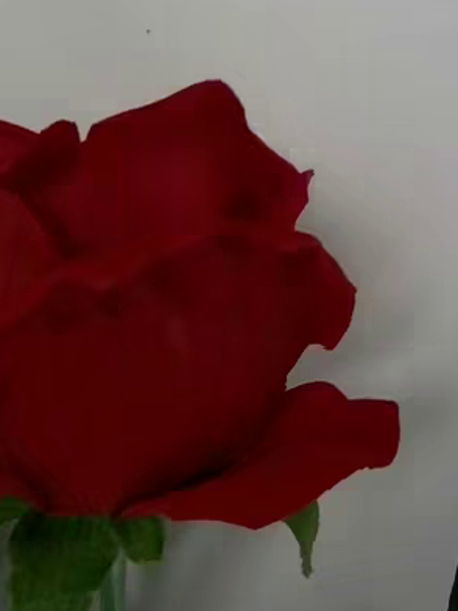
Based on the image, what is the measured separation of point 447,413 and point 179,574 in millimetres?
69

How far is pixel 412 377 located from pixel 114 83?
0.10 metres

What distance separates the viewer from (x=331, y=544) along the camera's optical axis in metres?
0.14

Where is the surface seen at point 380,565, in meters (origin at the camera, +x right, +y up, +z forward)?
(0.033, -0.056, 0.140)

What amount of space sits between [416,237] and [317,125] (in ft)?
0.11

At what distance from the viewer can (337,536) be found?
0.458 ft

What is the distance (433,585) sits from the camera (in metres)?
0.14

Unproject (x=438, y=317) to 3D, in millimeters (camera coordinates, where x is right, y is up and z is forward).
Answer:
(47, -2, 143)

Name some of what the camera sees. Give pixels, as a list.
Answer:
- bloom [112,312]

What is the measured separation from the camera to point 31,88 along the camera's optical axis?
0.445ft

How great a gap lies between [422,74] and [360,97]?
0.02m

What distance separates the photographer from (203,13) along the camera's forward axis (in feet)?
0.46

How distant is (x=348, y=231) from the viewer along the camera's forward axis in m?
0.14

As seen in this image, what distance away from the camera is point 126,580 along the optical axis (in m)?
0.14

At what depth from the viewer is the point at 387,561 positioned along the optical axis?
0.14m
